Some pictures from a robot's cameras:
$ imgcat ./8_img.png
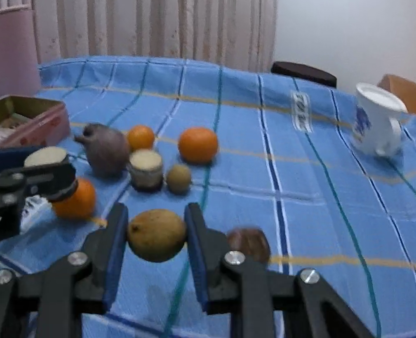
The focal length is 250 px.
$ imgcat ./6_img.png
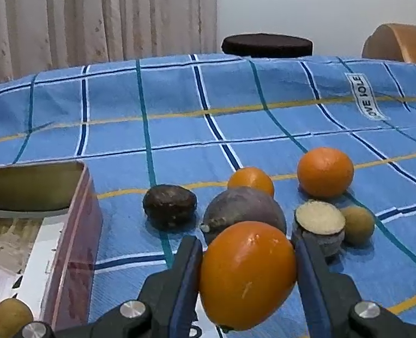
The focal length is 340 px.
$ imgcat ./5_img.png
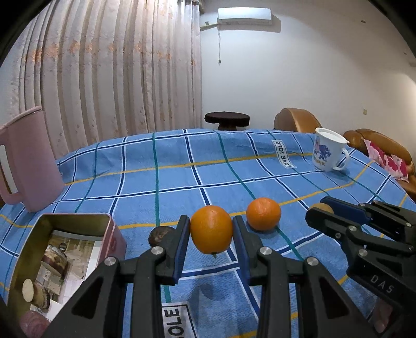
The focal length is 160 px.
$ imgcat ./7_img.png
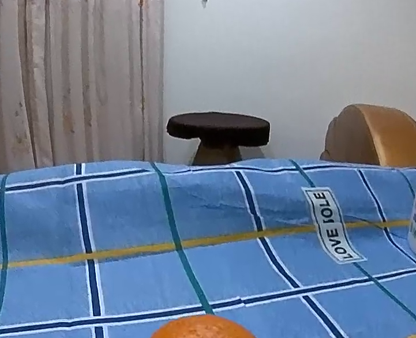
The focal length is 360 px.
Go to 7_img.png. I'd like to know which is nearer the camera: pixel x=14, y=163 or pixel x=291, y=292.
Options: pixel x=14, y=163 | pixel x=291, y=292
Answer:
pixel x=291, y=292
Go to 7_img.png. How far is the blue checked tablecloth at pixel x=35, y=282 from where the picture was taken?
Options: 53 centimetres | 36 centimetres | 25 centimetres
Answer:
25 centimetres
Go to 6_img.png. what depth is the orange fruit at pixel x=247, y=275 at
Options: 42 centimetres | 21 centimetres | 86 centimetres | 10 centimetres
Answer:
10 centimetres
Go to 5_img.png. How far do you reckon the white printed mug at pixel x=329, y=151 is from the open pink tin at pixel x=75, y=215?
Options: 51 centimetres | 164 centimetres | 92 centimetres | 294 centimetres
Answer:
51 centimetres
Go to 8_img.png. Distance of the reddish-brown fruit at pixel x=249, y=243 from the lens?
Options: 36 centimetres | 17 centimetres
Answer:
17 centimetres
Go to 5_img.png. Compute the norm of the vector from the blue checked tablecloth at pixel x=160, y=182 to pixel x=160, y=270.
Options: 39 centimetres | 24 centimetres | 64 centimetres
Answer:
24 centimetres
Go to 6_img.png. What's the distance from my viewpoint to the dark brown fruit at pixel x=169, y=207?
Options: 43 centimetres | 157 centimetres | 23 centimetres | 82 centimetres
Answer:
23 centimetres
